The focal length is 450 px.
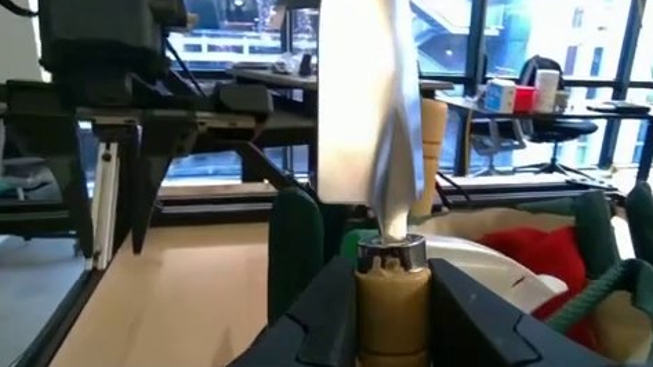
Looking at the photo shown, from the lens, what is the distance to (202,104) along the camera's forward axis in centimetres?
27.8

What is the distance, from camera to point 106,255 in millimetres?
483

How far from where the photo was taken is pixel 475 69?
147.07 inches

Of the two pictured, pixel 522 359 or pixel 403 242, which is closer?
pixel 522 359

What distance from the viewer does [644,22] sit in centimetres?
383.7

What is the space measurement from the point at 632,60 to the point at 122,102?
478.1 centimetres

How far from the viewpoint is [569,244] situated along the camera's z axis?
0.156m

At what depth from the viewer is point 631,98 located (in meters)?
3.998

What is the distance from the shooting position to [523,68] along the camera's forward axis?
3.317 m

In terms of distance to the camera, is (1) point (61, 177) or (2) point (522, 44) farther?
(2) point (522, 44)

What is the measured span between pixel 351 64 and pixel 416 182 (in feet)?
0.100

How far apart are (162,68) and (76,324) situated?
24.3cm

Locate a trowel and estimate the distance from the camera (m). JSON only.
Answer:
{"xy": [373, 101], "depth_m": 0.101}

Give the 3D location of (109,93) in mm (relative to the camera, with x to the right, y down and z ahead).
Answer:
(-120, -50, 258)

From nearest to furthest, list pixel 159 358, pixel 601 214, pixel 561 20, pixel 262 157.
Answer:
pixel 601 214 < pixel 159 358 < pixel 262 157 < pixel 561 20

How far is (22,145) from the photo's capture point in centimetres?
24.2

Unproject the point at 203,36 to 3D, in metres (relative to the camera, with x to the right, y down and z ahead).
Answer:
(-0.869, -1.045, 3.281)

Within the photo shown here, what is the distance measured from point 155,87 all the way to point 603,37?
4551 mm
